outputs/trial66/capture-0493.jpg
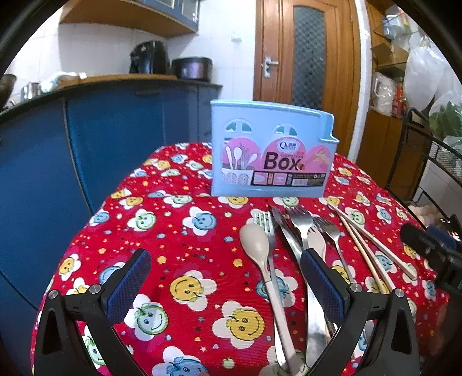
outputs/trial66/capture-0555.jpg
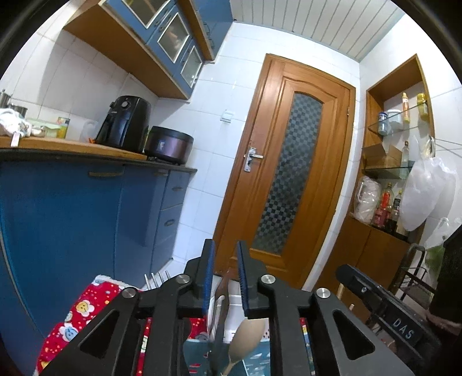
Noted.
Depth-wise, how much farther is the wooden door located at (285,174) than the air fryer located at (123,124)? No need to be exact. 0.58 m
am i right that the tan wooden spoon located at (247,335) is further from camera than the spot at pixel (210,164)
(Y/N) N
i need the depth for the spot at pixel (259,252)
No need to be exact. 1.33 m
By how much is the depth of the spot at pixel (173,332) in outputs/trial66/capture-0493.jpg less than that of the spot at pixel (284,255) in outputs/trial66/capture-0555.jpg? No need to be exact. 1.21 m
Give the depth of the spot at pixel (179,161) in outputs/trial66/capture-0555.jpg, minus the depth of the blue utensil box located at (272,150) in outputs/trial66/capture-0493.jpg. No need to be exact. 0.88 m
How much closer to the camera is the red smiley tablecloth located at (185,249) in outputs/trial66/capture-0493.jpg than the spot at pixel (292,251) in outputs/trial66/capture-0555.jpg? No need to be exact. 1.13 m
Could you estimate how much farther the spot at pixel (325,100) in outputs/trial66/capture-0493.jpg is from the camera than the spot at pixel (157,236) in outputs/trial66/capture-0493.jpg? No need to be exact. 0.90 m
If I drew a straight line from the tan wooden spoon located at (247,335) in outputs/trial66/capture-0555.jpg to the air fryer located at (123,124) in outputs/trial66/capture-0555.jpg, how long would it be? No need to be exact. 0.88 m
